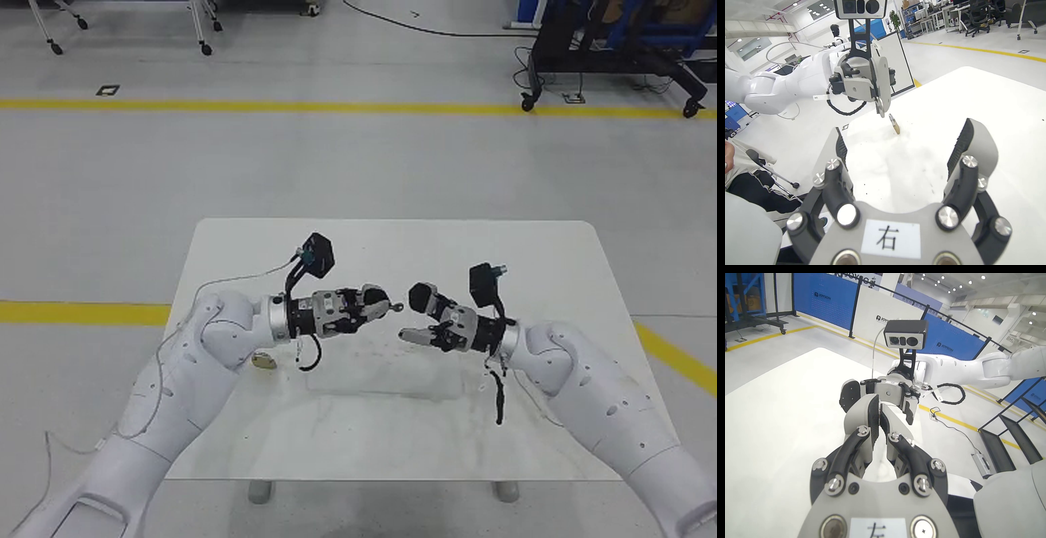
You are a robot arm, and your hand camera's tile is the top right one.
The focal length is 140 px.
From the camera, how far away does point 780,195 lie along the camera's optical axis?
0.94 metres

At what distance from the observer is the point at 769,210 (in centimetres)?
88.3

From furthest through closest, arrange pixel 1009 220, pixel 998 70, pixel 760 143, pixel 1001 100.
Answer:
pixel 760 143
pixel 998 70
pixel 1001 100
pixel 1009 220

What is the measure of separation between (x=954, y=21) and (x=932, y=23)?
52.26 inches

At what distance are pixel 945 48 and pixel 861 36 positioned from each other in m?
3.97

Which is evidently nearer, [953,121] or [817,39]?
[953,121]

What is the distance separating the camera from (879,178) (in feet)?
1.14

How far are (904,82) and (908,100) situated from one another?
191.6 centimetres

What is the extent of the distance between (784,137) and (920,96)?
3.42 metres

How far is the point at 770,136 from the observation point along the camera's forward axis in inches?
135.53

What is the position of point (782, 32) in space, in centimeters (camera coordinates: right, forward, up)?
(-421.6, 511.0, 407.8)

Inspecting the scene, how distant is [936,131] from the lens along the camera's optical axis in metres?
0.37

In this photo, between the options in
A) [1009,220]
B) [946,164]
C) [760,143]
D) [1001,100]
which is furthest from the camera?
[760,143]

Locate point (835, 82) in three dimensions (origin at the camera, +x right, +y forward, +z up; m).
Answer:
(-0.077, 0.209, 0.079)

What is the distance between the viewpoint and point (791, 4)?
15.499 ft

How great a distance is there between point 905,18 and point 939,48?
2746mm

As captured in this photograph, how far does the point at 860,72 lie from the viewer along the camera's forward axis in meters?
0.20

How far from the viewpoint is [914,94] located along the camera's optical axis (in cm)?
57.9

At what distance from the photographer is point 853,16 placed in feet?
0.57

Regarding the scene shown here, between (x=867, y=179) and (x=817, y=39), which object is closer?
(x=867, y=179)

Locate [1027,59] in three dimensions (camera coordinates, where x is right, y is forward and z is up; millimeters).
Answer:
(1867, 1496, 950)

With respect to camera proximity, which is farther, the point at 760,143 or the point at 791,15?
the point at 791,15

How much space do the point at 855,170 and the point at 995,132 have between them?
37.5 cm
